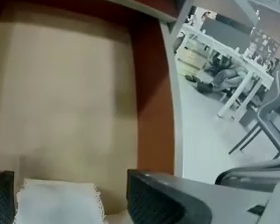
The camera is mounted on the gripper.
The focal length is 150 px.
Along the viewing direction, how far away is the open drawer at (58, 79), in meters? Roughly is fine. 0.13m
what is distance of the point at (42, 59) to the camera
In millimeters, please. 122mm
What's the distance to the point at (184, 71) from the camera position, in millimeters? 2735mm
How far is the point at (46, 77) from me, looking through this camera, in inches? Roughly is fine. 5in
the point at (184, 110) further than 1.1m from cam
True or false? true
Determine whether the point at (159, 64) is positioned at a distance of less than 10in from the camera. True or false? true
